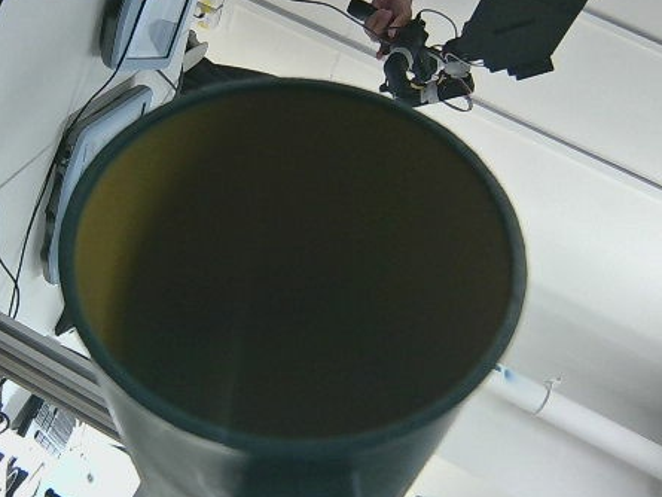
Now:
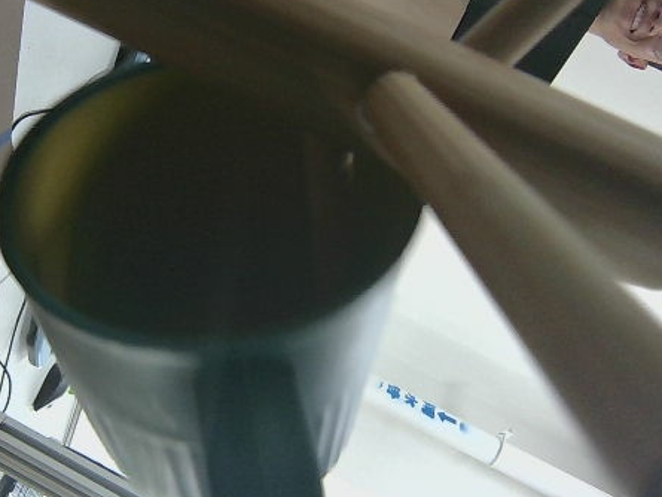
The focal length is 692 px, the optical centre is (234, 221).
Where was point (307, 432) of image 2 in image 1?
on the gripper
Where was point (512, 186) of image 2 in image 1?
out of view
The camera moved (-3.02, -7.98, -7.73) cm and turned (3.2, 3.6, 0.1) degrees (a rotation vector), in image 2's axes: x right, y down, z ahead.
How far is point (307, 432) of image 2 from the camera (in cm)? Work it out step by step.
Same point in image 1: it moves with the camera, so can't triangulate
Depth ≈ 10.2 cm
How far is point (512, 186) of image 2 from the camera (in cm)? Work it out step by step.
Same point in image 1: out of view, so can't triangulate
Depth ≈ 7.5 cm
